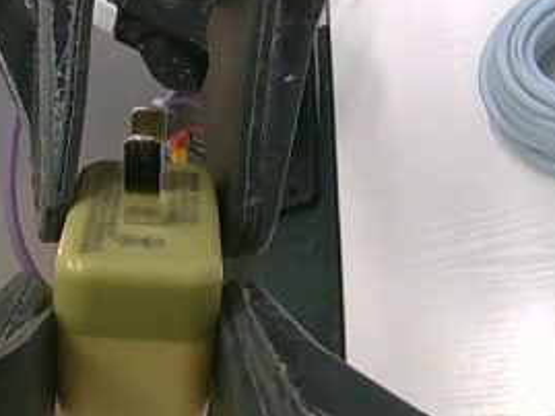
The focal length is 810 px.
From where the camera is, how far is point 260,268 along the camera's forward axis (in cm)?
50.8

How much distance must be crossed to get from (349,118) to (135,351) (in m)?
0.405

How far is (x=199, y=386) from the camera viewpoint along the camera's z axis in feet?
0.437

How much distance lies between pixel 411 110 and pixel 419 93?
0.011 m

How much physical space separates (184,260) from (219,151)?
3.9cm

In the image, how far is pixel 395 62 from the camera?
1.698 feet

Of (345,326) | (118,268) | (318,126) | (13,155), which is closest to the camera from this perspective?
(118,268)

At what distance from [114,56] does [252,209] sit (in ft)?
1.847

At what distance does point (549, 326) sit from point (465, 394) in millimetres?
51

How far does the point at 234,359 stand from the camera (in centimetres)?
11.2

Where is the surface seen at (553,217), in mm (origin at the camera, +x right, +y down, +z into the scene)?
(135, 4, 425)

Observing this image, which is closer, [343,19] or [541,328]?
[541,328]

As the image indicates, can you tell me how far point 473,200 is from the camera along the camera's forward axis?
452mm

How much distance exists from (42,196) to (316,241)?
36.4 centimetres

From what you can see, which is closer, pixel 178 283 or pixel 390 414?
pixel 390 414

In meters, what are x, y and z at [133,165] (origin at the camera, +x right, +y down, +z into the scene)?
(-0.025, -0.007, 0.140)

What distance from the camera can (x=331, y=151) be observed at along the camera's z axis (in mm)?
517

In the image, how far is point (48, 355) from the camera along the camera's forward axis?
123mm

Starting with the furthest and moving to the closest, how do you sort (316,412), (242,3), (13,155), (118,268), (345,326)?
1. (13,155)
2. (345,326)
3. (242,3)
4. (118,268)
5. (316,412)

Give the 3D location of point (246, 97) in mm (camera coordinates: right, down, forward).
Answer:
(-6, -20, 144)

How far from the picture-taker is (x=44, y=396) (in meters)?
0.120

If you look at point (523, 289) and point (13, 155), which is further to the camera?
point (13, 155)

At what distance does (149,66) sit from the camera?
1.620 ft
